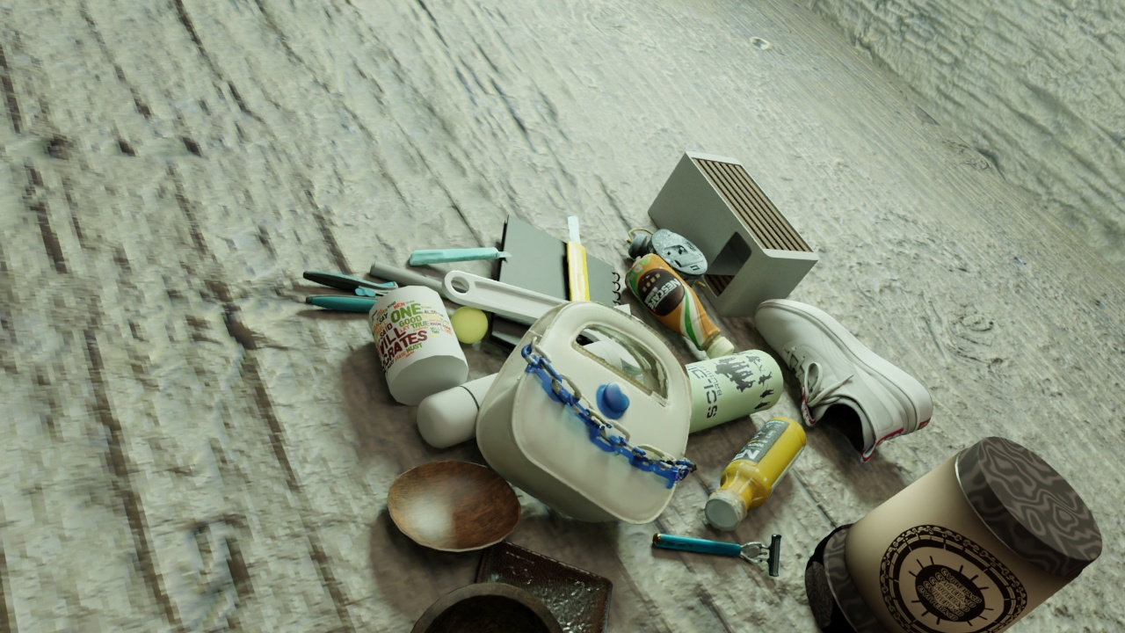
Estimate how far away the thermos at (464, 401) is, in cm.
79.6
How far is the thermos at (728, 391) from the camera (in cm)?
91.4
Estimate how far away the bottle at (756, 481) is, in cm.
88.1
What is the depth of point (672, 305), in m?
1.007
